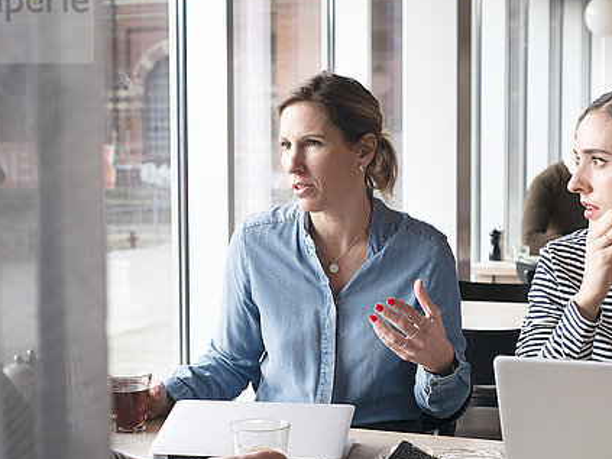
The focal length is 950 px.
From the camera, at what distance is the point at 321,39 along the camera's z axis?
157 inches

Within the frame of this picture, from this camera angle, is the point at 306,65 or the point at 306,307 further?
the point at 306,65

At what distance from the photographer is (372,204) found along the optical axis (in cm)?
213

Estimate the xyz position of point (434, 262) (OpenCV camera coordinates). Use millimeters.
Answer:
(274, 71, 2018)

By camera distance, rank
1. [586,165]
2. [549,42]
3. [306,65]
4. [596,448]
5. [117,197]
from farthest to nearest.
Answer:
[549,42]
[306,65]
[117,197]
[586,165]
[596,448]

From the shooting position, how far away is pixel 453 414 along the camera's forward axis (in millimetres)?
1904

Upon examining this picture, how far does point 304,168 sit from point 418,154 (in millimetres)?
2408

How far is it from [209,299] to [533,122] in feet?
14.9

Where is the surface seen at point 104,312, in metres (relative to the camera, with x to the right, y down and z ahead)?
(-0.17, 0.07, 0.79)

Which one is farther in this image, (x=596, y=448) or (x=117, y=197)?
(x=117, y=197)

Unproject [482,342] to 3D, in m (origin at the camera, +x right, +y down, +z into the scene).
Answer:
(0.44, 0.28, 2.35)

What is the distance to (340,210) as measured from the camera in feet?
6.78

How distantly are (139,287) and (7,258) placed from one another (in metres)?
1.97

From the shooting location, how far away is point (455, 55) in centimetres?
432

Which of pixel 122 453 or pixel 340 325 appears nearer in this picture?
pixel 122 453

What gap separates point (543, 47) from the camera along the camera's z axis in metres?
6.88

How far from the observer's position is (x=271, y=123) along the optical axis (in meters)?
3.35

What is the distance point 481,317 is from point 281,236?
1.20 meters

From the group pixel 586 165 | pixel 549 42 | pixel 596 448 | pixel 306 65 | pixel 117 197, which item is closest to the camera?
pixel 596 448

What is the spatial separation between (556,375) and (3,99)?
0.84 meters

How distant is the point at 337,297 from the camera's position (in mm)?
2007

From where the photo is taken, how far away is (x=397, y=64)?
4502mm

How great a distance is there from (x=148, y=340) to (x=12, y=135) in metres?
2.05
